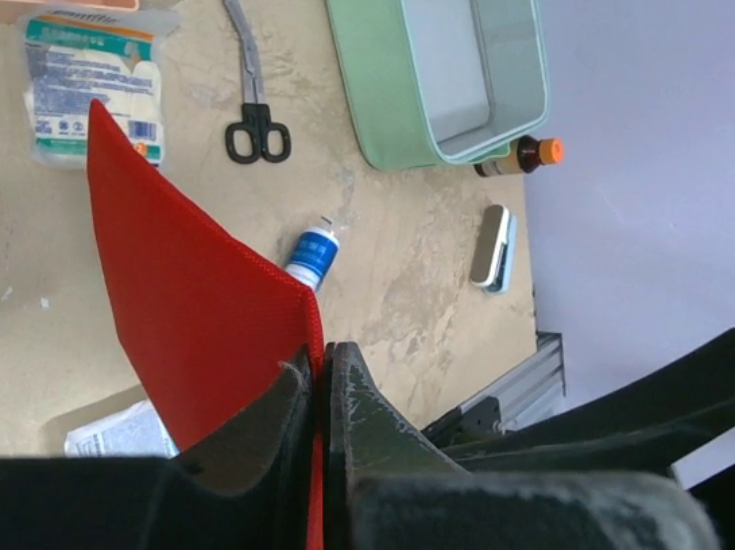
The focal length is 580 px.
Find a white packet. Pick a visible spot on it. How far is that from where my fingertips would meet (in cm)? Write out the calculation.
Where the fingertips would meet: at (331, 354), depth ≈ 14.8 cm
White packet: at (93, 49), depth ≈ 36.6 cm
Forward = object depth − fingertip depth = 36.6 − 14.8 = 21.8 cm
Right of the fingertips ≈ -16.3 cm
Down from the fingertips ≈ -15.7 cm
Straight-line distance = √(forward² + right² + down²) = √(21.8² + (-16.3)² + (-15.7)²) = 31.4 cm
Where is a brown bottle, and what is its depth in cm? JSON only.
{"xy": [533, 153], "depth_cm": 65.3}
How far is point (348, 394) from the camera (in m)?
0.107
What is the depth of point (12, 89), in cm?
33.9
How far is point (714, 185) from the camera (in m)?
0.679
